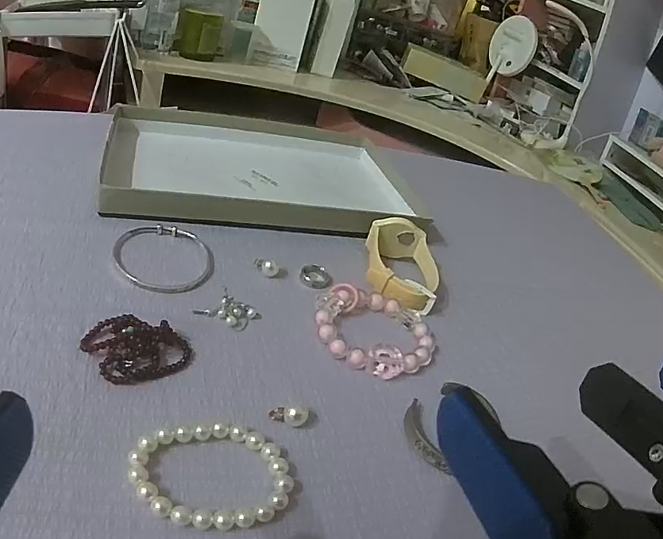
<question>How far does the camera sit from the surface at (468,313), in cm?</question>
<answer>Estimated at 39 centimetres.</answer>
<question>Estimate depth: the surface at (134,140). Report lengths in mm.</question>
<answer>Around 466 millimetres.</answer>
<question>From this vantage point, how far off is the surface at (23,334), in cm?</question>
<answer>It's about 24 centimetres away.</answer>
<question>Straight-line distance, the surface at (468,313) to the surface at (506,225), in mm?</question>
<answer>About 228 millimetres apart.</answer>
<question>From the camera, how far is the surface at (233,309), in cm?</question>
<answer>Roughly 31 centimetres.</answer>
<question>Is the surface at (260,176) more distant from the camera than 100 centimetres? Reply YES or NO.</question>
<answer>NO</answer>
